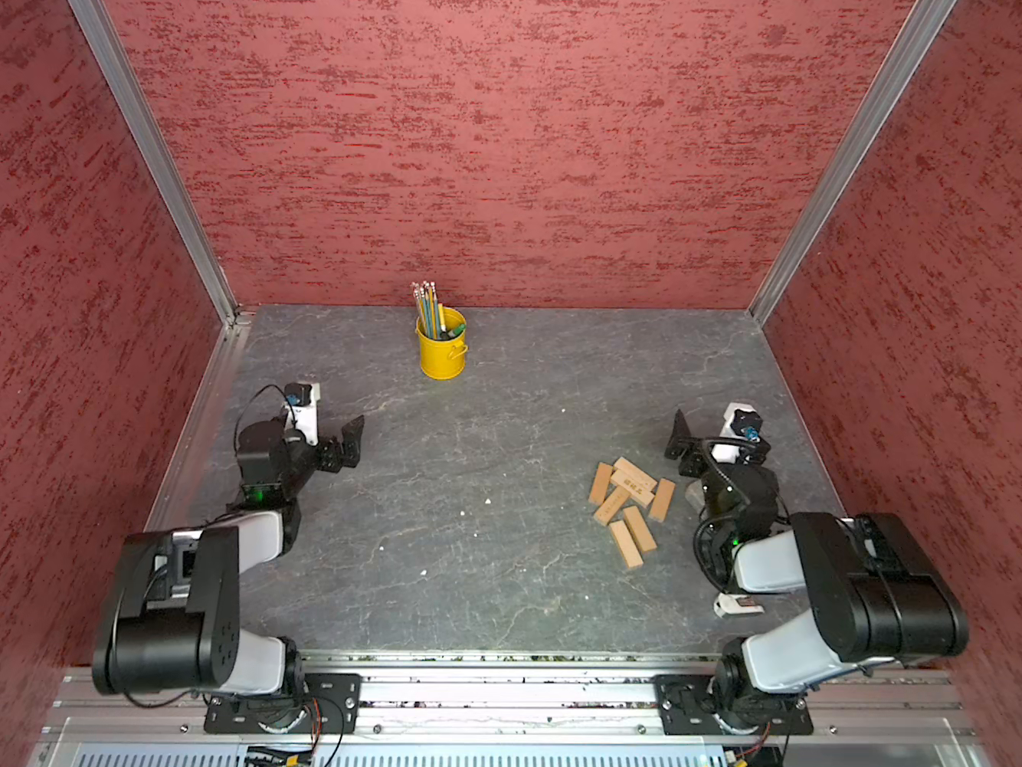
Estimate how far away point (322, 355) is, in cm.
115.6
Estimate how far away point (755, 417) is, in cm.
75.3
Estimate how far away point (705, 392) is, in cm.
110.0
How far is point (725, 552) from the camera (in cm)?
71.2
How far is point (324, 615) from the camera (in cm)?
83.3
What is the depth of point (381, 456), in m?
1.003
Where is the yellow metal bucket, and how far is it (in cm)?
(442, 358), 106.0 cm
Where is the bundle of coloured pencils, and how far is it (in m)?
(434, 319), 1.053 m
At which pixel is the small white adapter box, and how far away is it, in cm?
(725, 604), 82.3 cm
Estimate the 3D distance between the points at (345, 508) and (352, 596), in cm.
14.7
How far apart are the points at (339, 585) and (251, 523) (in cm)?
30.4
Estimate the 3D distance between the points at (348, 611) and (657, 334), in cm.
82.3
